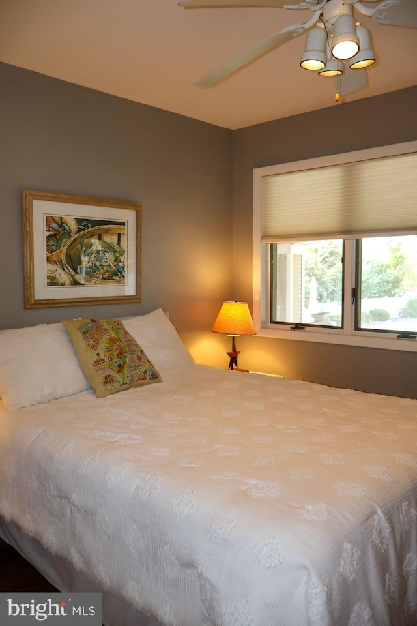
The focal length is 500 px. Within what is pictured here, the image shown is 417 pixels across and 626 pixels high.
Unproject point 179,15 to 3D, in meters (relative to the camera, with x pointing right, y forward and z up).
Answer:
(-0.13, 2.29, 1.36)

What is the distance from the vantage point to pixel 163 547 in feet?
4.99

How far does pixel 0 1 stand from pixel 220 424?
206 centimetres

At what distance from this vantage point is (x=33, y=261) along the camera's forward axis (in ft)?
9.76

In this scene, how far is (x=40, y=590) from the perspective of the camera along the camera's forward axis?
6.98 ft

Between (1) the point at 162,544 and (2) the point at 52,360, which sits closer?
(1) the point at 162,544

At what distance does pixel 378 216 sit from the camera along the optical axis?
3508 millimetres

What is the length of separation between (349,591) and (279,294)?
3.08 m

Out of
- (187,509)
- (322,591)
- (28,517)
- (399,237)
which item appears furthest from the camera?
(399,237)

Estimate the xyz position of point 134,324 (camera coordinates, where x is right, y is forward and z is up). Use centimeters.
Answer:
(-48, 324, -7)

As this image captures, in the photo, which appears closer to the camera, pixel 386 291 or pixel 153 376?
pixel 153 376

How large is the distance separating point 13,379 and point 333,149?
2717 millimetres

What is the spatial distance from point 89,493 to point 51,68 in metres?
2.39

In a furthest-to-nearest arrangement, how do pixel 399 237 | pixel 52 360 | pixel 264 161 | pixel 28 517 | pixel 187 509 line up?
pixel 264 161 > pixel 399 237 > pixel 52 360 > pixel 28 517 > pixel 187 509

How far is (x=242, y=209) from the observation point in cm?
430

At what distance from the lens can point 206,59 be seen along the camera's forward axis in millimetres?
2768

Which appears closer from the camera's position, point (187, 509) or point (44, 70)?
point (187, 509)

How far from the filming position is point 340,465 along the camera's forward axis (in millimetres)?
1707

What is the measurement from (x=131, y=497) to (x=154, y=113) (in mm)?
2877

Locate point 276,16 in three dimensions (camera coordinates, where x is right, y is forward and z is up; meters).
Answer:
(0.32, 2.32, 1.37)

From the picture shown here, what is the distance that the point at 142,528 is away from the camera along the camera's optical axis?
160cm

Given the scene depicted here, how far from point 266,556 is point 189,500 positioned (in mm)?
314

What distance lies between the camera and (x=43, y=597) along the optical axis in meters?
1.93
